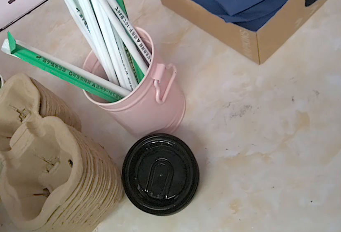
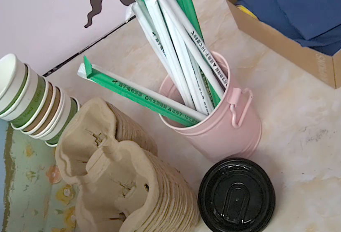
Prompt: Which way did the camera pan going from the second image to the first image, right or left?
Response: right

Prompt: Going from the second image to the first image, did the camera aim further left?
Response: no

